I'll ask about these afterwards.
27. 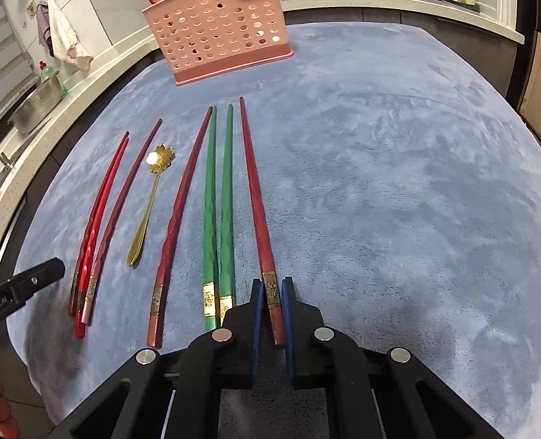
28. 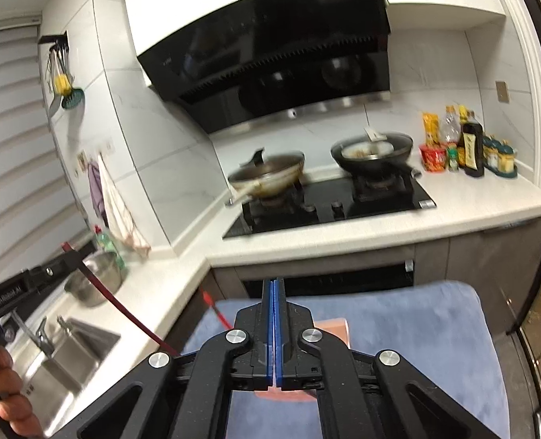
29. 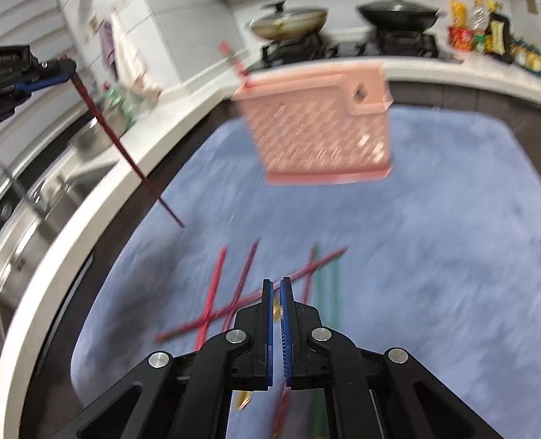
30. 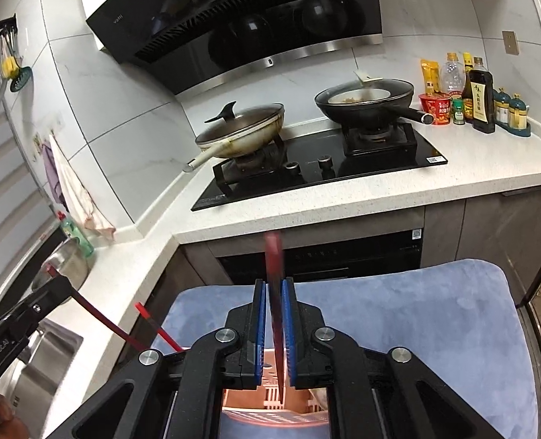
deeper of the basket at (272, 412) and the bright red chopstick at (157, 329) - The bright red chopstick.
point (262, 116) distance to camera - 0.720 m.
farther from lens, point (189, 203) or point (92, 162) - Point (189, 203).
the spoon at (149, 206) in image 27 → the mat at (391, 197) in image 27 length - 0.182 m.
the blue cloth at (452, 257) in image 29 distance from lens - 0.207 m.
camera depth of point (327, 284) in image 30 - 0.427 m.
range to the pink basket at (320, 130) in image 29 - 0.282 m.
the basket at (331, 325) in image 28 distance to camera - 0.331 m.
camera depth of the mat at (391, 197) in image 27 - 0.139 m.
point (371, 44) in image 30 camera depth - 0.728 m.
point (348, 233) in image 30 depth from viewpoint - 0.580 m.
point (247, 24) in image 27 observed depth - 0.250 m.
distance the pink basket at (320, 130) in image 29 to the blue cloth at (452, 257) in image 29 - 0.211 m.
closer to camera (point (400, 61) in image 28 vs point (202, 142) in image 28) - Point (400, 61) in image 28.
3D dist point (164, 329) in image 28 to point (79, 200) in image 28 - 0.790 m.
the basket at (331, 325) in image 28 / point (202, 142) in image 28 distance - 1.084 m.
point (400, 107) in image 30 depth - 0.460 m.
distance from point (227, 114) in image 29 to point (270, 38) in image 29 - 0.346 m.
